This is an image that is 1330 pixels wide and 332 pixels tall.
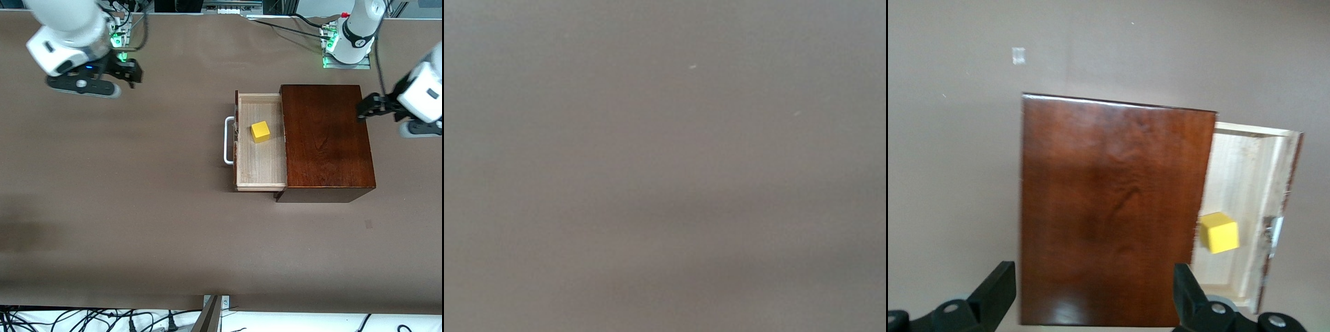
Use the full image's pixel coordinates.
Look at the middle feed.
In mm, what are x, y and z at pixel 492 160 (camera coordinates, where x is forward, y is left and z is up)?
(557, 180, 5)

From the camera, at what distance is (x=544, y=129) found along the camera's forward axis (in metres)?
0.560

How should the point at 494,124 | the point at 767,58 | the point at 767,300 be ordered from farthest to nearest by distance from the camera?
the point at 767,300 → the point at 767,58 → the point at 494,124

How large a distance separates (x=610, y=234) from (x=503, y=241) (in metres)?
0.117

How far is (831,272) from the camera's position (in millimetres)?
644

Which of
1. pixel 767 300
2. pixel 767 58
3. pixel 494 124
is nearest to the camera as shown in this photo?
pixel 494 124

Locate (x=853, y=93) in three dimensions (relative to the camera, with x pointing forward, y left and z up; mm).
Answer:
(608, -202, 77)

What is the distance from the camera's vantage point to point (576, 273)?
0.593 meters

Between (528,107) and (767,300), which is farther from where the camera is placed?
(767,300)

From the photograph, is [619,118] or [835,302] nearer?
[619,118]

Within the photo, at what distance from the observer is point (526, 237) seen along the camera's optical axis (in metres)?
0.576

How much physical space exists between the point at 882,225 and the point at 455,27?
51.4cm

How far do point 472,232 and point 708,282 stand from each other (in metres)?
0.271

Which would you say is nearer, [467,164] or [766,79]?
[467,164]

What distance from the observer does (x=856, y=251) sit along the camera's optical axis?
25.37 inches

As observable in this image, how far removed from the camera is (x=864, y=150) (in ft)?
2.044

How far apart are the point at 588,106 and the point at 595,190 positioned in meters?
0.089

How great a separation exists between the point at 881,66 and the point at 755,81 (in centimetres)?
14.0

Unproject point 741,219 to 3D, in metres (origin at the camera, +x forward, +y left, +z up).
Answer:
(0.613, -0.085, -0.061)

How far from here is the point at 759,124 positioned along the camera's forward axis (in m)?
0.597

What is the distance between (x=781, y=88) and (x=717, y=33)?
3.60 inches

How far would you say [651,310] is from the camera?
615mm

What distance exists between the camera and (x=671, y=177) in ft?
1.940
